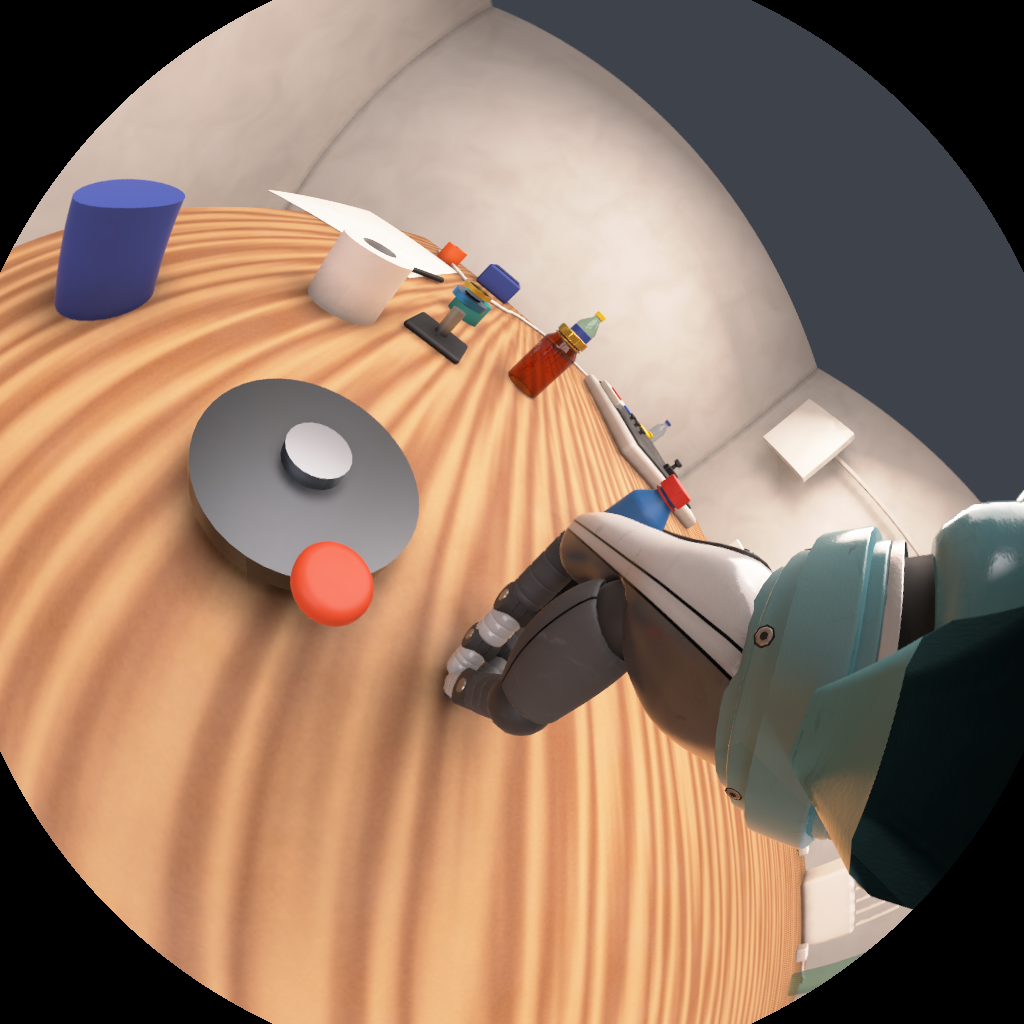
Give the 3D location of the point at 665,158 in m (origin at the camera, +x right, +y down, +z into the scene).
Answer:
(1.025, -2.360, 1.210)

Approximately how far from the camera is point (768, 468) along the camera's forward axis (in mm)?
2171

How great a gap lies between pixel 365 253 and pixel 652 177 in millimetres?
2507

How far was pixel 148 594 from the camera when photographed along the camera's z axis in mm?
71

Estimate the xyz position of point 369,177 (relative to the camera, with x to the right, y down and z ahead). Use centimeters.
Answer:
(-95.8, -224.8, 134.6)

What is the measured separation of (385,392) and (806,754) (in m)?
0.302

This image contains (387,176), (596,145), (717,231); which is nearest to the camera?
(596,145)

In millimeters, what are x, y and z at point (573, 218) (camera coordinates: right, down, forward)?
(400, -1907, 1610)

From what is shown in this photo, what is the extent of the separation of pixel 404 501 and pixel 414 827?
155mm

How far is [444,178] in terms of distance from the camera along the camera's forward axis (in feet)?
4.644

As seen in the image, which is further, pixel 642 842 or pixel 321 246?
pixel 321 246

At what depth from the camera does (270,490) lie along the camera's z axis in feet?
0.371

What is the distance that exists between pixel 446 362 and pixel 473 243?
82.20 inches

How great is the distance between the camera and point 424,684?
0.469ft

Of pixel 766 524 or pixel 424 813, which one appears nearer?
pixel 424 813

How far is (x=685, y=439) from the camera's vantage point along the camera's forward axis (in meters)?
2.675

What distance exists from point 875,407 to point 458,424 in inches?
124.26

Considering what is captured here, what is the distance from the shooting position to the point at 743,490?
2.290 metres

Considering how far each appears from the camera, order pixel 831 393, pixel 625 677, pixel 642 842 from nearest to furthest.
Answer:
pixel 642 842, pixel 625 677, pixel 831 393

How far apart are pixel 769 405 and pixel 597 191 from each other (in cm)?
229.2

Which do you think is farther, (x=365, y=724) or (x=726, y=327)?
(x=726, y=327)

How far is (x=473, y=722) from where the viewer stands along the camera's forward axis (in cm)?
14.7

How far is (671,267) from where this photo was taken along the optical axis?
5.795 ft
